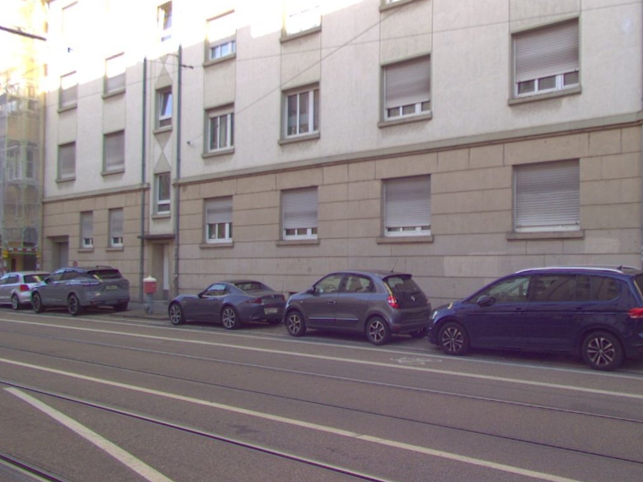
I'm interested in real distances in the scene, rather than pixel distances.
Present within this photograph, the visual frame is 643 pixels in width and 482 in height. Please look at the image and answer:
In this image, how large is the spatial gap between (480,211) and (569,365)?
6.16 meters

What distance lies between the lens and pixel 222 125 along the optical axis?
79.2 ft

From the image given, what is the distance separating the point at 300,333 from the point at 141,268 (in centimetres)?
1337

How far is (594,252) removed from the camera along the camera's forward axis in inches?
546

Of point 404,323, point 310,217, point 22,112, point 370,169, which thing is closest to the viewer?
point 404,323

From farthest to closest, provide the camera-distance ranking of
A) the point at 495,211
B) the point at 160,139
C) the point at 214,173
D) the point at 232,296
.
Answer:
1. the point at 160,139
2. the point at 214,173
3. the point at 232,296
4. the point at 495,211

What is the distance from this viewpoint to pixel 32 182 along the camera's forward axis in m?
33.0

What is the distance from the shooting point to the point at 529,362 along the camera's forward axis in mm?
10993

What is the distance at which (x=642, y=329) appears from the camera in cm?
958

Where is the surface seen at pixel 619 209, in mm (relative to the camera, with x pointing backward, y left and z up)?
(-13504, -6549, 664)

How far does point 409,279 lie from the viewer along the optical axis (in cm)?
1400

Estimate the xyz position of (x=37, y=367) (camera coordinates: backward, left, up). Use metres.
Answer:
(-9.79, 4.16, -1.82)

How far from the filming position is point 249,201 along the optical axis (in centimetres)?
2204

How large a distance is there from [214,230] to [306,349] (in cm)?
1250

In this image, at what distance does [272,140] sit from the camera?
21420 millimetres

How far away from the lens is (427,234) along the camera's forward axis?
17288 millimetres

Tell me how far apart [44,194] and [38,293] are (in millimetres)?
10115

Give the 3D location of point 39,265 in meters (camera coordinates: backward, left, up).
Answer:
(-32.22, 13.56, -1.19)

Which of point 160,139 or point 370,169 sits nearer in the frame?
point 370,169

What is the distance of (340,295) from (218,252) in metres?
9.90

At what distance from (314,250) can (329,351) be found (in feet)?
25.3

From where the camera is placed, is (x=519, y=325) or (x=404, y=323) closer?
(x=519, y=325)

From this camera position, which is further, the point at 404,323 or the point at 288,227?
the point at 288,227
